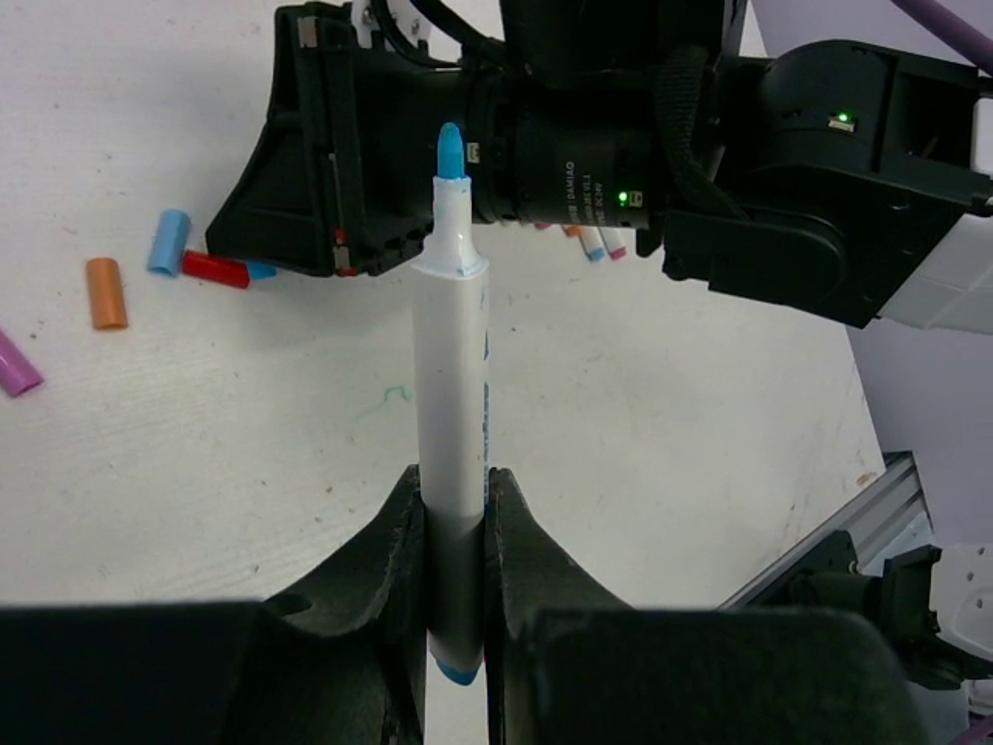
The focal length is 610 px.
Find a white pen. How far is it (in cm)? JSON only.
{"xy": [450, 388], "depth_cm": 9.5}
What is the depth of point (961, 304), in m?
0.183
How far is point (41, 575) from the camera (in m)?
0.239
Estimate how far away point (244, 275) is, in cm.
30.0
